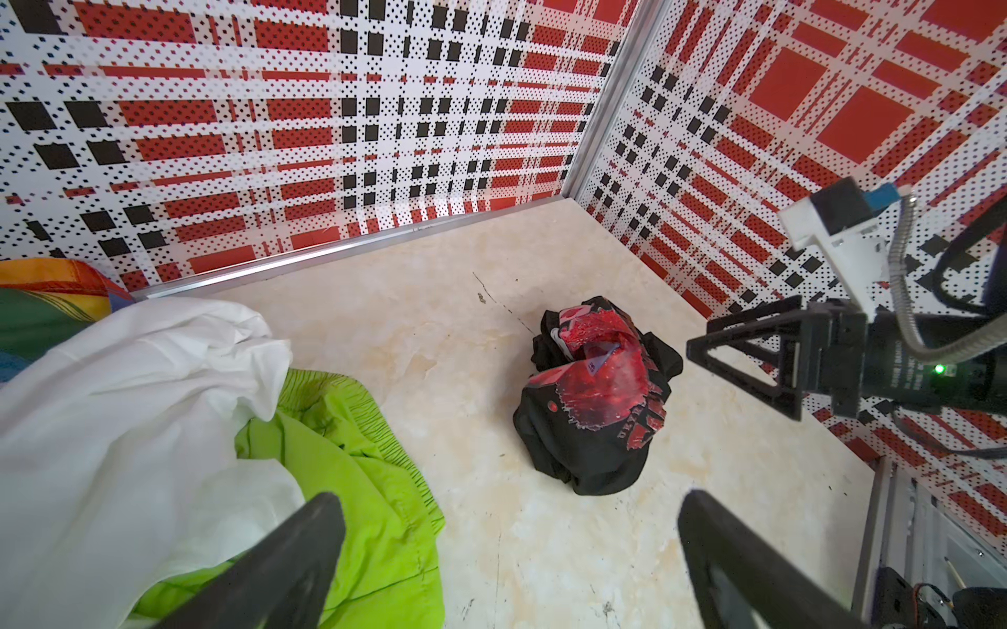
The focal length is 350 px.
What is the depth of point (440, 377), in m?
0.430
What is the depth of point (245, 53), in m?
0.338
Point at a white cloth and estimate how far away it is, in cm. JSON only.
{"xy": [131, 499], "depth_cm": 18.7}
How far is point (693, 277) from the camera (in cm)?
71.0
